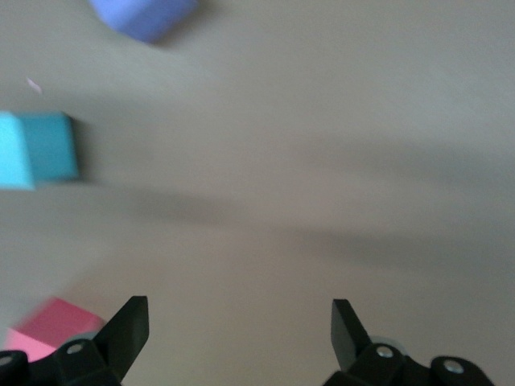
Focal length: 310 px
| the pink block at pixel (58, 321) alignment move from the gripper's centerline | 0.22 m to the left / 0.10 m down |
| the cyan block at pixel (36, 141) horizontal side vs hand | Left |
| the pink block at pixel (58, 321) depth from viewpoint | 0.35 m |
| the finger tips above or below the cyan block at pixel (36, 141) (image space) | Below |
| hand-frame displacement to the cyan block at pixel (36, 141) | 0.19 m to the left / 0.10 m up / 0.12 m forward |
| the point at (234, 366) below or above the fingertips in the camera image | Below |
